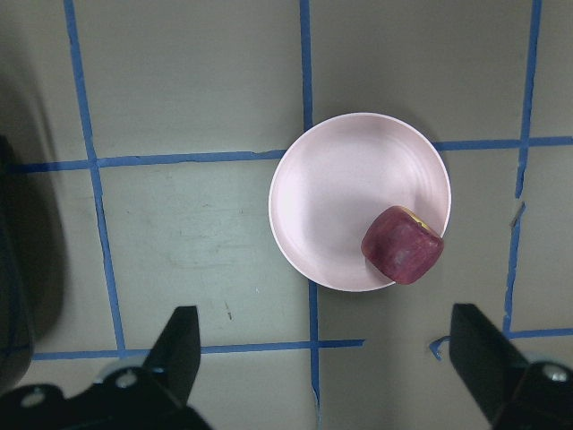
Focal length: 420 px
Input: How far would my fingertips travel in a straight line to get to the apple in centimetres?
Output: 27.0cm
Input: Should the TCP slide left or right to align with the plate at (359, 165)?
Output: right
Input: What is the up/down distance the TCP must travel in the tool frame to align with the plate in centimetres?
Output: up by 2.8cm
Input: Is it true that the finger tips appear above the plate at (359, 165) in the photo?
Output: no
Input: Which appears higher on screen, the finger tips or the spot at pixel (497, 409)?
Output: the finger tips
